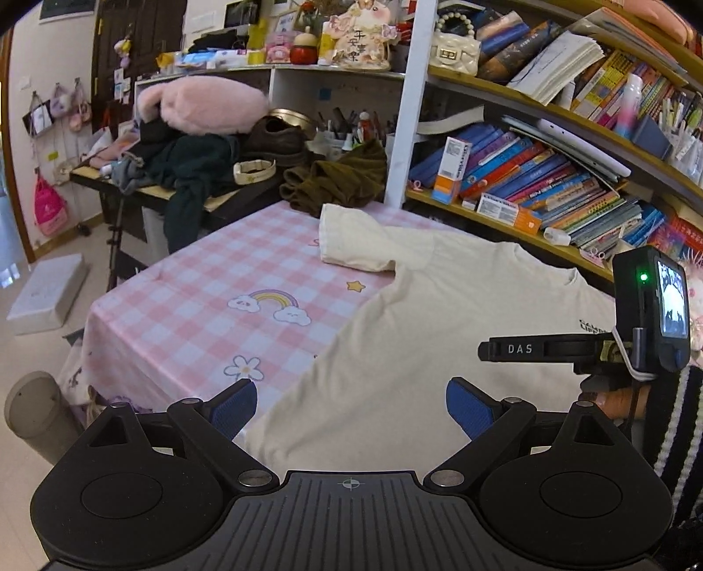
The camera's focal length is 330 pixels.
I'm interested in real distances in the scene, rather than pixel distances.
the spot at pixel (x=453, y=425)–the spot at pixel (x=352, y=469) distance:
105 millimetres
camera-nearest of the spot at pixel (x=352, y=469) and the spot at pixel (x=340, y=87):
The spot at pixel (x=352, y=469)
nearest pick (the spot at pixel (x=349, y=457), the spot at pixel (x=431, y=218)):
The spot at pixel (x=349, y=457)
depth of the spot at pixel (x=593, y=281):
608 millimetres
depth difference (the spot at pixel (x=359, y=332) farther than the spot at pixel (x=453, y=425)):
86 millimetres
